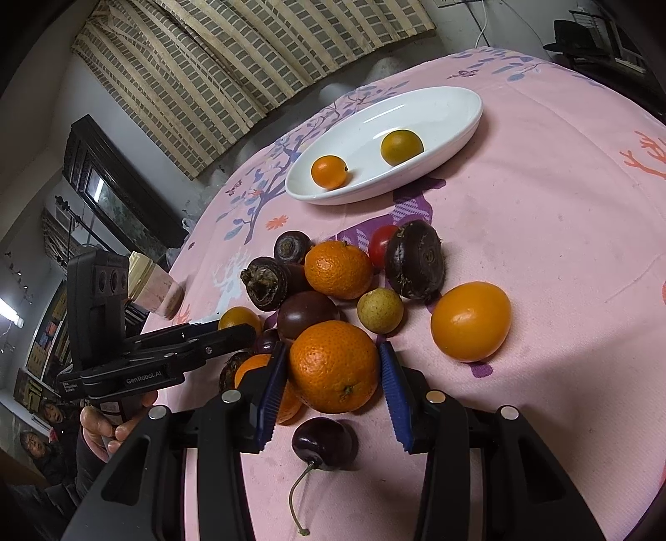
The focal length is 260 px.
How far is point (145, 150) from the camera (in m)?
1.106
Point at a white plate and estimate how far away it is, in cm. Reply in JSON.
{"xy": [445, 115], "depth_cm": 24.5}
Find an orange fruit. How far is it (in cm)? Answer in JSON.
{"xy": [334, 359], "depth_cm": 10.3}
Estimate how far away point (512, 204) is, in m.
0.134
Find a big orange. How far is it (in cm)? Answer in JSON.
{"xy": [290, 404], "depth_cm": 12.9}
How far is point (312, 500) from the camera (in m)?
0.099
